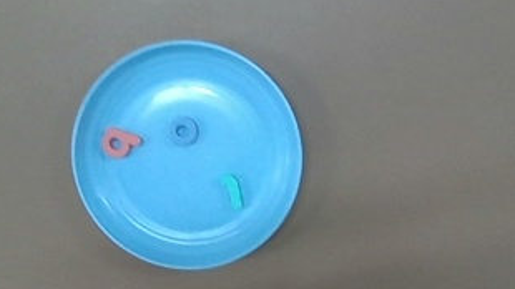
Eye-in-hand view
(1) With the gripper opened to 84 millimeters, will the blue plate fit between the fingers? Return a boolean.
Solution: False
